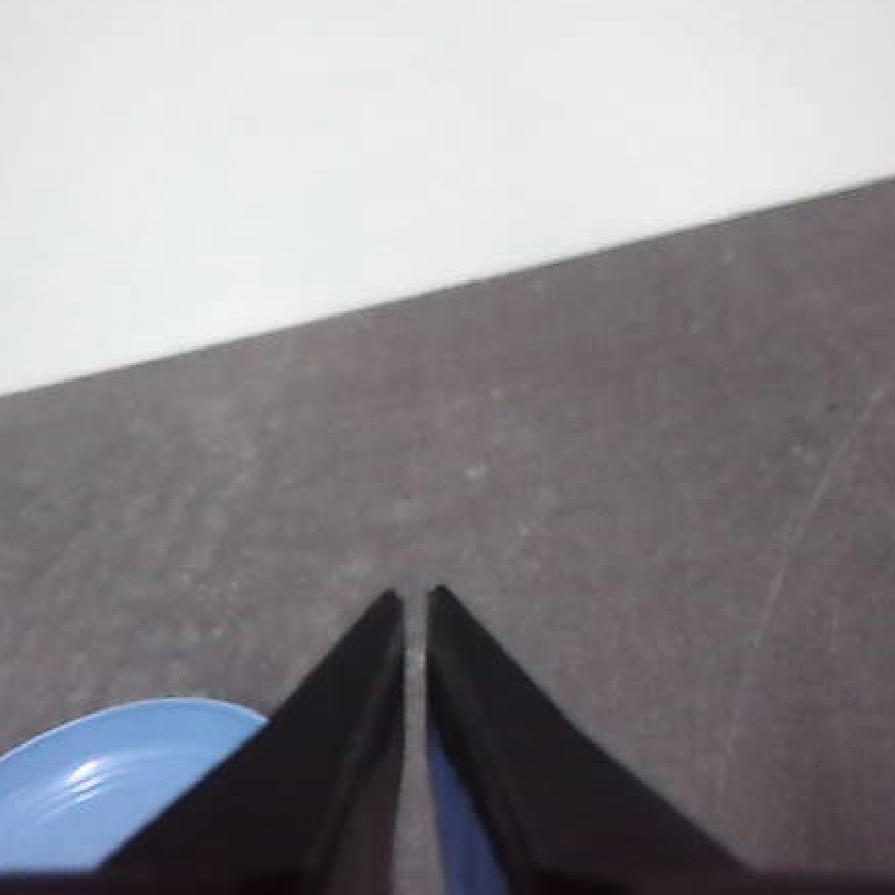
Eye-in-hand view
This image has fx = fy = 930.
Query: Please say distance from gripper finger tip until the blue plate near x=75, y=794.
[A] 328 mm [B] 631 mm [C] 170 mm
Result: [A]
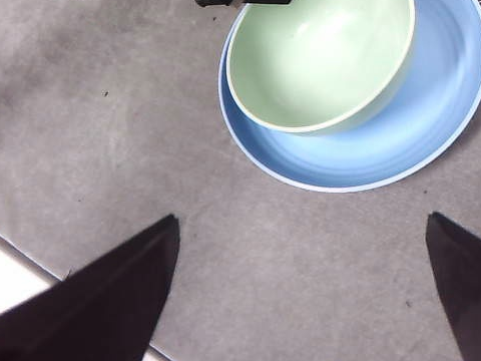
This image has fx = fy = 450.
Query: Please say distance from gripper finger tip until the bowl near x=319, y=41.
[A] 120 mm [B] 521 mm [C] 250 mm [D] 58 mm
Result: [C]
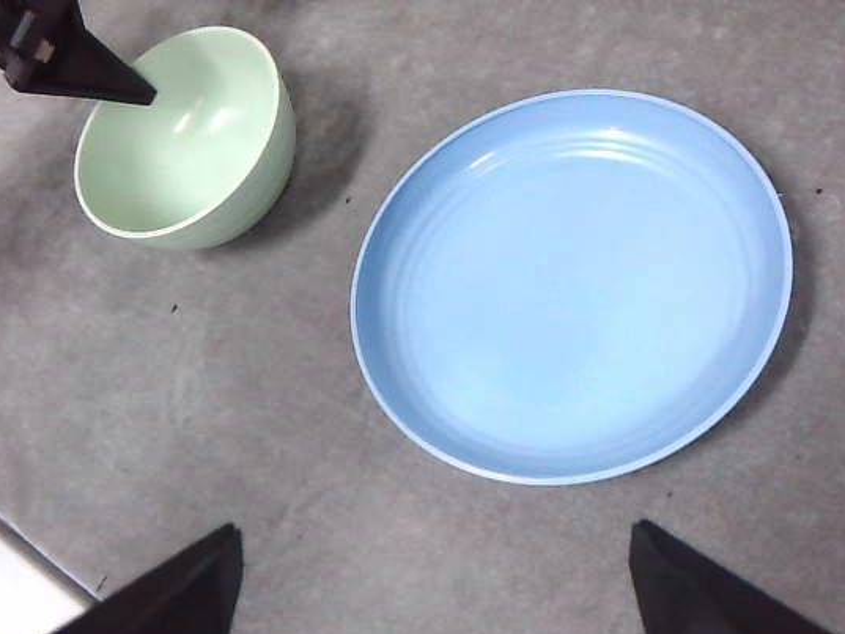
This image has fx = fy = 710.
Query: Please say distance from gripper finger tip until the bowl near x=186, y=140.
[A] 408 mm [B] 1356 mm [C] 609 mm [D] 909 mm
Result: [A]
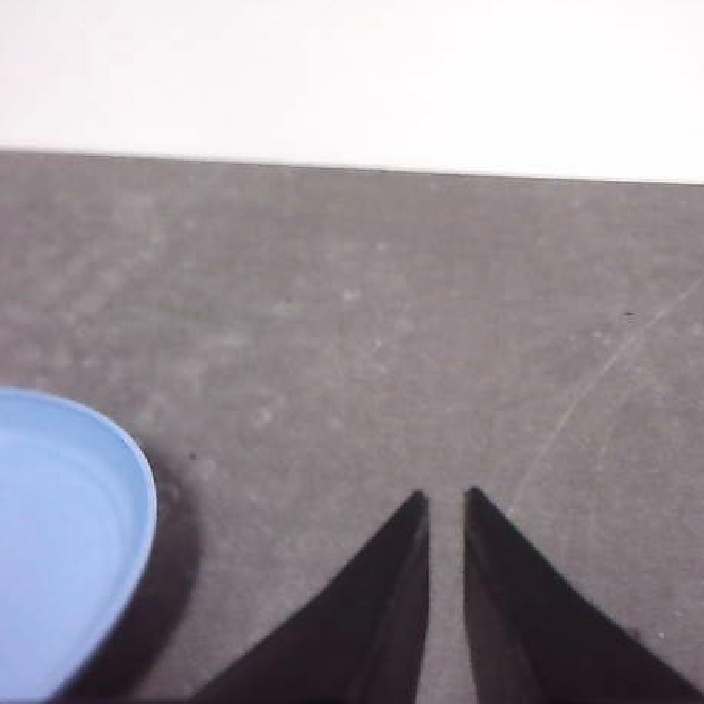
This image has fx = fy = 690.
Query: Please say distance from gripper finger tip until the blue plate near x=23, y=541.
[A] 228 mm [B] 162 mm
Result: [A]
